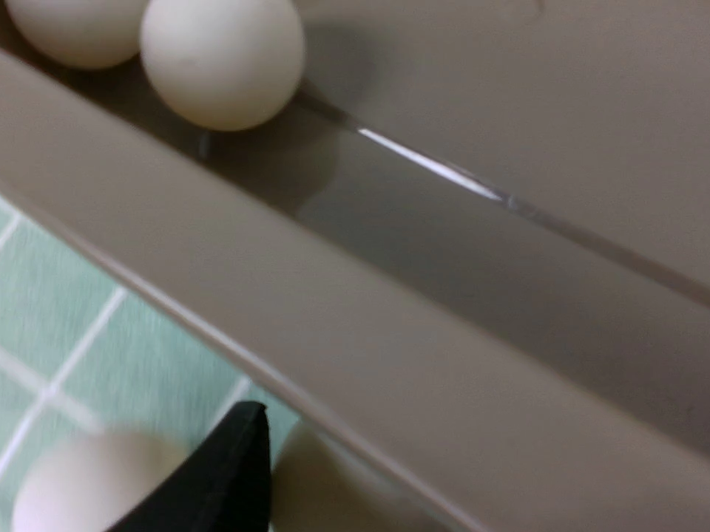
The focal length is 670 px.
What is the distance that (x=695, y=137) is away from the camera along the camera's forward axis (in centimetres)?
16.8

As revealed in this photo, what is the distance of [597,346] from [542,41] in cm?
8.7

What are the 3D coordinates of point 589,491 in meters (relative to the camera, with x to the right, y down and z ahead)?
(0.025, 0.024, 0.070)

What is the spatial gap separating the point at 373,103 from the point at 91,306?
9.9 centimetres

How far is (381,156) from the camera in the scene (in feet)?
0.592

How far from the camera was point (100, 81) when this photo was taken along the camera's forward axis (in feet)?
0.670

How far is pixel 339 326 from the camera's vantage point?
8.1 cm

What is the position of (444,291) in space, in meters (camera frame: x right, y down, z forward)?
(0.022, 0.006, 0.161)

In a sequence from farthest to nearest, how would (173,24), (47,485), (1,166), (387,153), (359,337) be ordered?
1. (387,153)
2. (173,24)
3. (47,485)
4. (1,166)
5. (359,337)

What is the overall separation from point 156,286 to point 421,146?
0.354 feet

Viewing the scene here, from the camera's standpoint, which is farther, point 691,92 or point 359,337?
point 691,92

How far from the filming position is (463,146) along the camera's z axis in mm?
178

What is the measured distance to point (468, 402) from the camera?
0.074 metres

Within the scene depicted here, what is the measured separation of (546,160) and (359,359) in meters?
0.112

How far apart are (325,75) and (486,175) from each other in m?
0.057

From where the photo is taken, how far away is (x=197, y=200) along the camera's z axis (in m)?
0.092

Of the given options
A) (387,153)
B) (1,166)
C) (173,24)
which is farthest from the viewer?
(387,153)

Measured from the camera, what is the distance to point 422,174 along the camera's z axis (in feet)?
0.578

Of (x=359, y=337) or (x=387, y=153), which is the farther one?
(x=387, y=153)

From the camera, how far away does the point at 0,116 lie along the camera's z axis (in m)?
0.105

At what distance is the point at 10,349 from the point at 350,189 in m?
0.109

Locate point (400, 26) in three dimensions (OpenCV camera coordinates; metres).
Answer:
(0.013, -0.070, 0.197)
